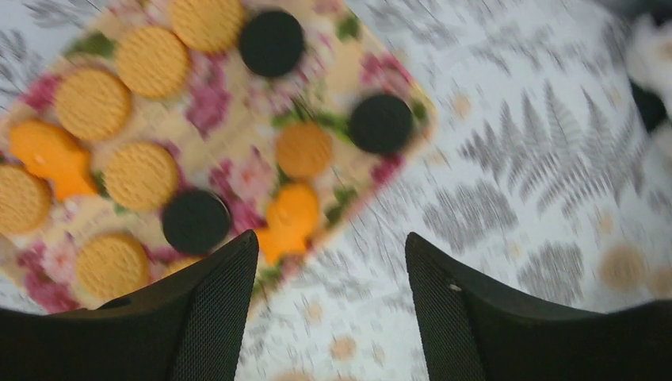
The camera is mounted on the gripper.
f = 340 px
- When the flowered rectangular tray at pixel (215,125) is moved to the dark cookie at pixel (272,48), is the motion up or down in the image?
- up
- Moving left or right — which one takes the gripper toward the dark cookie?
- left
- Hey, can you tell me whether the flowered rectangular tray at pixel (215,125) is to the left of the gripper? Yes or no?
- yes
